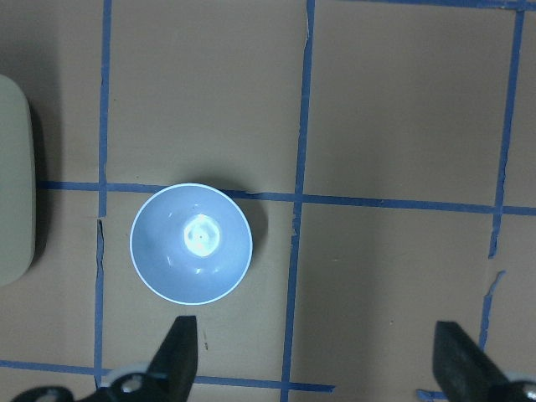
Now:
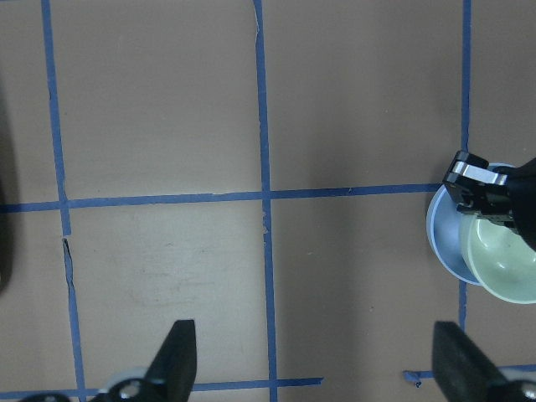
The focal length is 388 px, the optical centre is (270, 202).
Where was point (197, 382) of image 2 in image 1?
[210, 376]
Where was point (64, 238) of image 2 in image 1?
[99, 219]
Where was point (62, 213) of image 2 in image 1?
[100, 194]
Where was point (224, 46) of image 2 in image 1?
[273, 49]
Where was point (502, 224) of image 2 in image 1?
moved
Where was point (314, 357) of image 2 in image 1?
[328, 364]
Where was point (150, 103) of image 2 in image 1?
[196, 97]
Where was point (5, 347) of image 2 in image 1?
[30, 319]
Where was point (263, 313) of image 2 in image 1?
[282, 314]
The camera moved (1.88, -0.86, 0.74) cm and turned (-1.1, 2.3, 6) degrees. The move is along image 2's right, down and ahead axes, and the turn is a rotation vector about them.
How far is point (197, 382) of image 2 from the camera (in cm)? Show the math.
Same point in image 1: (210, 376)
Lens distortion: small
Without the rotation = (210, 376) rotated by (1.1, -2.3, -6) degrees = (213, 374)
Disparity in x = 213 - 197 = 16 px
Pixels from centre = 213 - 270 = -57 px
Depth = (focal length · move right - pixels from centre · move ahead) / disparity = (388 · 1.88 - (-57) · 0.74) / 16 = (729.44 - (-42.18)) / 16 = 771.62 / 16 = 48.2 cm
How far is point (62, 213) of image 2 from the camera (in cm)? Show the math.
Same point in image 1: (100, 194)
Lens distortion: small
Without the rotation = (100, 194) rotated by (1.1, -2.3, -6) degrees = (81, 205)
Disparity in x = 81 - 62 = 19 px
Pixels from centre = 81 - 270 = -189 px
Depth = (focal length · move right - pixels from centre · move ahead) / disparity = (388 · 1.88 - (-189) · 0.74) / 19 = (729.44 - (-139.86)) / 19 = 869.3 / 19 = 45.8 cm
